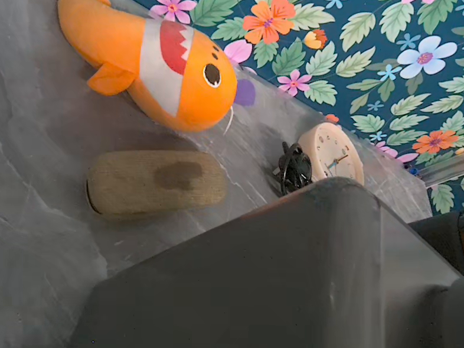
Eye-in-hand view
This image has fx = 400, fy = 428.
Prompt: If you stretched a string from the tan case @ x=154, y=182 straight to the orange fish plush @ x=154, y=60, how long would it be?
Response: 11.2 cm

Prompt: Can I get the width of the tan case?
Response: 6.0 cm

